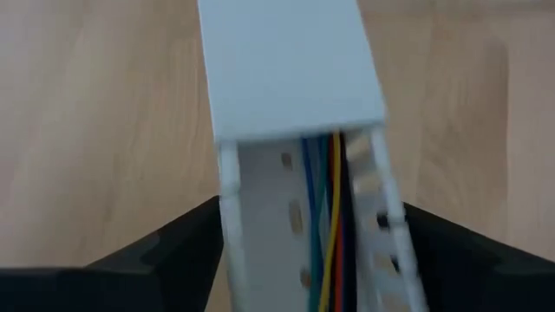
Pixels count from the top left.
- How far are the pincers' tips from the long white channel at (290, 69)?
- 0.053 m
